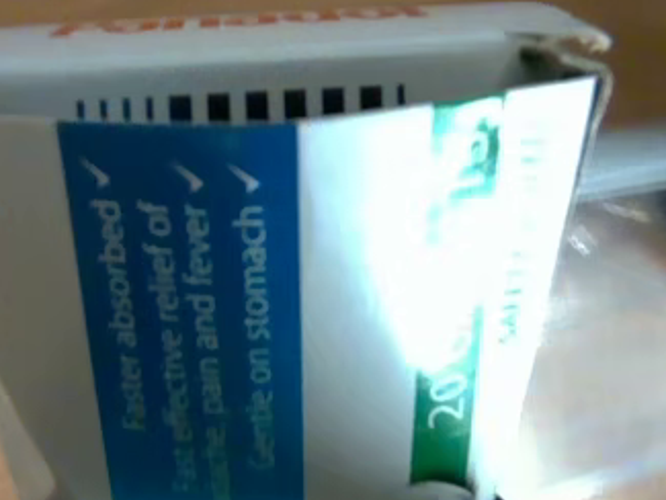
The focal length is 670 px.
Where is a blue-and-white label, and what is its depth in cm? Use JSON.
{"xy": [181, 189], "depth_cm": 4.5}
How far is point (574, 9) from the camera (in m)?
0.324
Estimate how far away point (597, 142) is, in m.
0.351
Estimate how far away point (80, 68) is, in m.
0.050
